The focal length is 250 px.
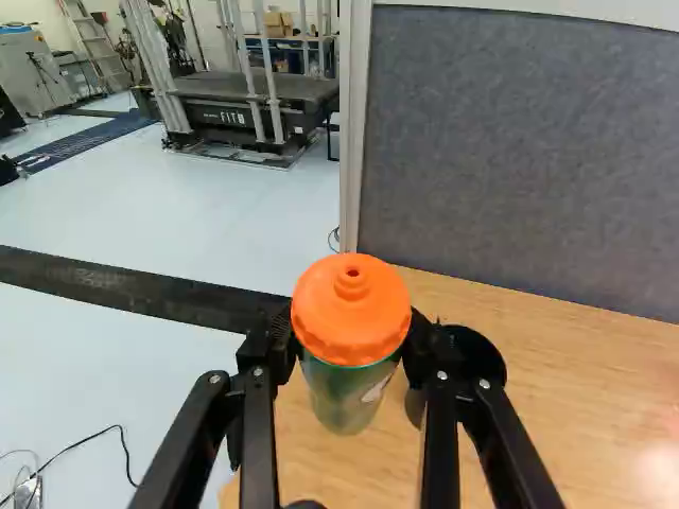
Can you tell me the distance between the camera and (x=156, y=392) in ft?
3.451

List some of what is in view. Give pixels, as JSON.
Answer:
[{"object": "orange cap", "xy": [352, 309]}, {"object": "green bottle", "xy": [346, 398]}]

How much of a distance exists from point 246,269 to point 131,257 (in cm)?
80.1

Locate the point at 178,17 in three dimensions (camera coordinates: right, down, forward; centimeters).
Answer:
(-341.1, -498.6, 489.6)

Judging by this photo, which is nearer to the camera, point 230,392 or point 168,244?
point 230,392

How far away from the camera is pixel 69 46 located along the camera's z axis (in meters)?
4.029

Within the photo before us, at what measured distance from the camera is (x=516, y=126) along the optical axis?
0.394 meters

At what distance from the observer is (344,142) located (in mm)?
468

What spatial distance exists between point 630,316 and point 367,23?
753 millimetres

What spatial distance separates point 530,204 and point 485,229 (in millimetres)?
88

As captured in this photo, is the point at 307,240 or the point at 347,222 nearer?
the point at 347,222

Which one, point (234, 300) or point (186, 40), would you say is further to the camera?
point (186, 40)

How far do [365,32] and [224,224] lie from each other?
1841 mm

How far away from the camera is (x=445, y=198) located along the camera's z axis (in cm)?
50.2

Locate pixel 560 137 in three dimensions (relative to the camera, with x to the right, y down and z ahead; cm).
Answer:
(33.1, -20.0, 38.6)

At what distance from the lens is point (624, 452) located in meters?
0.353

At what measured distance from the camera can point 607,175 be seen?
399mm

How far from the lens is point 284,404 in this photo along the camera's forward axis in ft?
1.316
